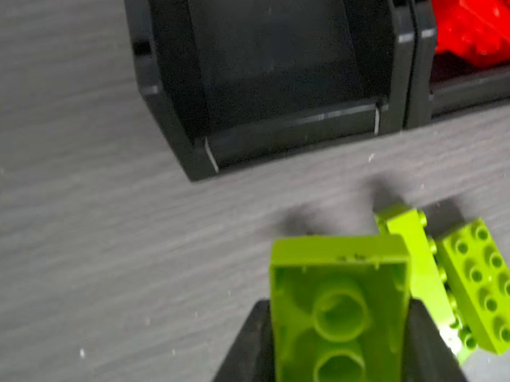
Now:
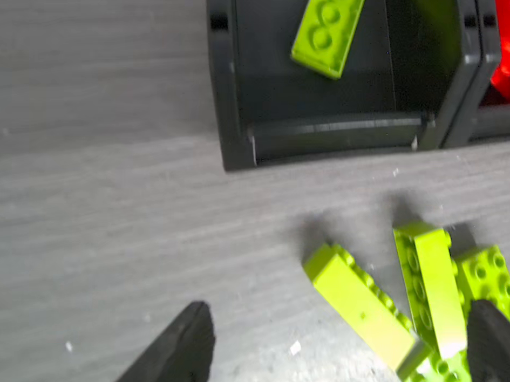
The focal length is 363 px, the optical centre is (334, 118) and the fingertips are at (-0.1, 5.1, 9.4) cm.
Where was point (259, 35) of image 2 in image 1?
[214, 46]
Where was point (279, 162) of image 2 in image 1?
[244, 165]
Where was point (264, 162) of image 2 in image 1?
[229, 168]
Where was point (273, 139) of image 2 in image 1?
[230, 145]
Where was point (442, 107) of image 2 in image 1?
[392, 89]
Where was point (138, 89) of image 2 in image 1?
[111, 115]
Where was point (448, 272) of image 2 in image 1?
[425, 251]
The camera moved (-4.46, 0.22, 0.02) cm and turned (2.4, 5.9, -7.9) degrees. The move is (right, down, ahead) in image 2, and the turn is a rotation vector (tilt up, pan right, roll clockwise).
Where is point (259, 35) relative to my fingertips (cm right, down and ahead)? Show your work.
Same point in image 1: (214, 46)
Lens distortion: small
With the camera's turn undone = (214, 46) rotated by (-2.4, -5.9, 7.9) degrees = (183, 40)
Parallax in x = 183 − 259 = -76 px
Pixels from centre = 183 − 334 = -151 px
Depth = (focal length × move right − pixels from centre × move ahead) ÷ parallax = (363 × (-4.46) − (-151) × 0.02) ÷ (-76) = (-1618.98 − (-3.02)) ÷ (-76) = -1615.96 ÷ (-76) = 21.3 cm
Right of the camera ≈ -4.4 cm
Down from the camera ≈ -4.5 cm
Offset = (right, down, depth) − fingertips = (-4.4, -4.5, 21.3) − (-0.1, 5.1, 9.4) = (-4.3, -9.6, 11.9) cm
If I closed now, would that point be between the fingertips? no
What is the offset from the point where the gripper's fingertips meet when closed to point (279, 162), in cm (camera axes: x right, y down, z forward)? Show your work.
Same point in image 1: (244, 165)
Lens distortion: small
With the camera's turn undone = (244, 165) rotated by (-2.4, -5.9, 7.9) degrees = (196, 166)
Parallax in x = 196 − 279 = -83 px
Pixels from centre = 196 − 334 = -138 px
Depth = (focal length × move right − pixels from centre × move ahead) ÷ parallax = (363 × (-4.46) − (-138) × 0.02) ÷ (-83) = (-1618.98 − (-2.76)) ÷ (-83) = -1616.22 ÷ (-83) = 19.5 cm
Right of the camera ≈ -2.9 cm
Down from the camera ≈ 2.2 cm
Offset = (right, down, depth) − fingertips = (-2.9, 2.2, 19.5) − (-0.1, 5.1, 9.4) = (-2.8, -2.9, 10.1) cm
If I closed now, would that point be between the fingertips? no
